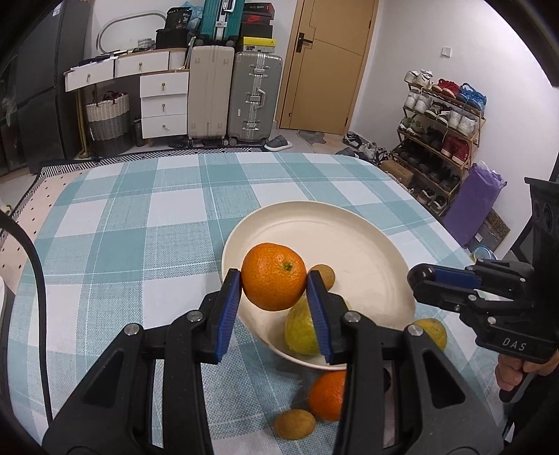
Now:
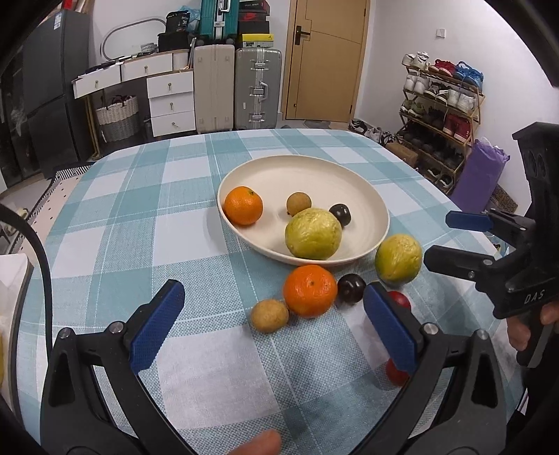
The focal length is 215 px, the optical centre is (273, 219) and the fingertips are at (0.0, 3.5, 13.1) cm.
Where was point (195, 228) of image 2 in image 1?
[193, 305]
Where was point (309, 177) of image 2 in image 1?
[327, 231]
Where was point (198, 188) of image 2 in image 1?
[192, 241]
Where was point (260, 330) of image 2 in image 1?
[286, 438]
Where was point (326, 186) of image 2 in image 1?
[345, 244]
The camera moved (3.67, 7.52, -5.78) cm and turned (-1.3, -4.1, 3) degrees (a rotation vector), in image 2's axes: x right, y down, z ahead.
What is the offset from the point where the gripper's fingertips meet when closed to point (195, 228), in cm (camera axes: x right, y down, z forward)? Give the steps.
Match in image 1: (193, 305)
Lens distortion: too large to triangulate
Estimated depth ≈ 25.9 cm
Right of the camera ≈ -9.9 cm
Down from the camera ≈ 1.1 cm
Offset = (right, down, depth) − fingertips = (-9.9, 1.1, 25.9) − (0.0, 3.5, 13.1) = (-9.9, -2.4, 12.8) cm
Between the fingers? no
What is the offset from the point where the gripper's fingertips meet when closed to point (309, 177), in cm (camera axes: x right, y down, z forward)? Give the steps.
Match in image 1: (327, 231)
Lens distortion: small
Corrected for the turn = (327, 231) rotated by (1.3, 4.1, -3) degrees = (344, 223)
Parallax in y = 223 − 177 = 46 px
Pixels from centre = 223 − 219 = 4 px
Depth = (focal length × move down − pixels from centre × move ahead) / parallax = (215 × 7.52 − 4 × (-5.78)) / 46 = (1616.8 − (-23.12)) / 46 = 1639.92 / 46 = 35.7 cm
Right of the camera ≈ 6.1 cm
Down from the camera ≈ -7.1 cm
Offset = (right, down, depth) − fingertips = (6.1, -7.1, 35.7) − (0.0, 3.5, 13.1) = (6.1, -10.6, 22.6) cm
Between the fingers? no
